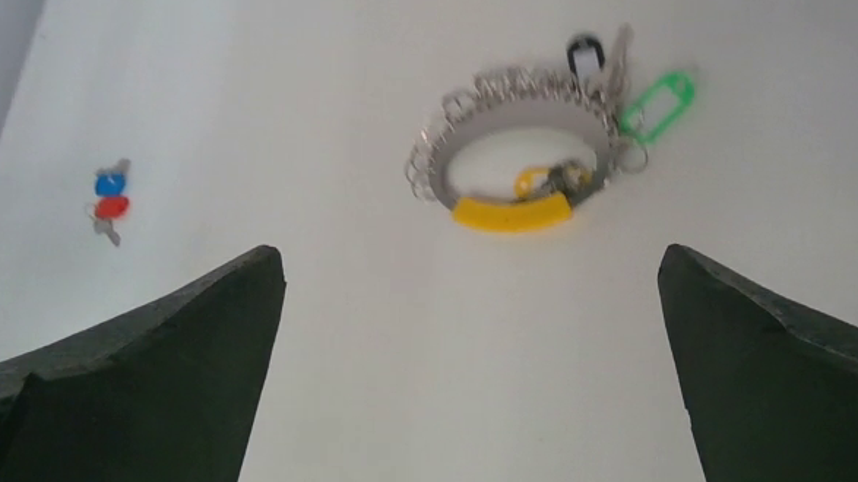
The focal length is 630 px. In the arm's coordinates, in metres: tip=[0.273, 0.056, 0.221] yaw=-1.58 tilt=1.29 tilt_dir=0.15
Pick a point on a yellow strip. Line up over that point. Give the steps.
Yellow strip: at (529, 215)
Where the gripper would land: (667, 344)
Error right in the image ≈ -0.069 m
Error up in the image ≈ 0.076 m
Image right, in the arm's axes = (cos(yaw), sin(yaw)) = (cos(-1.58), sin(-1.58)) = (-0.009, -1.000)
Image up, in the arm's axes = (-sin(yaw), cos(yaw)) = (1.000, -0.009)
Move = error right * image right + error up * image up = -0.069 * (-0.009, -1.000) + 0.076 * (1.000, -0.009) = (0.077, 0.068) m
Goal = tip + move = (0.273, 0.056) + (0.077, 0.068) = (0.350, 0.124) m
Distance to move = sqrt(0.077^2 + 0.068^2) = 0.103 m
Lined up before moving (within 0.02 m)? 0.103 >= 0.02, so no
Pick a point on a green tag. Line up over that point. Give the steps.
Green tag: at (676, 83)
Where the gripper would land: (667, 344)
Error right in the image ≈ 0.021 m
Error up in the image ≈ 0.145 m
Image right, in the arm's axes = (cos(yaw), sin(yaw)) = (cos(-1.58), sin(-1.58)) = (-0.009, -1.000)
Image up, in the arm's axes = (-sin(yaw), cos(yaw)) = (1.000, -0.009)
Move = error right * image right + error up * image up = 0.021 * (-0.009, -1.000) + 0.145 * (1.000, -0.009) = (0.145, -0.022) m
Goal = tip + move = (0.273, 0.056) + (0.145, -0.022) = (0.418, 0.034) m
Distance to move = sqrt(0.145^2 + (-0.022)^2) = 0.147 m
Lined up before moving (within 0.02 m)? 0.147 >= 0.02, so no
